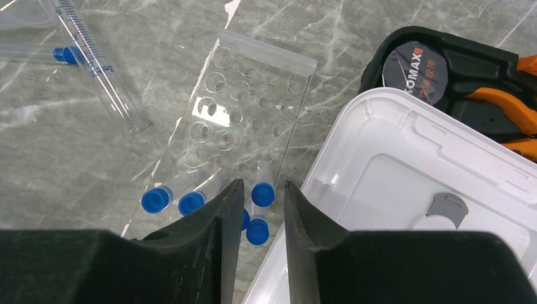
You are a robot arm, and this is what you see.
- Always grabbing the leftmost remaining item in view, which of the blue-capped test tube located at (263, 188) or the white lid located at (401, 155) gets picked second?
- the white lid
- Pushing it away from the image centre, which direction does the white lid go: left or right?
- right
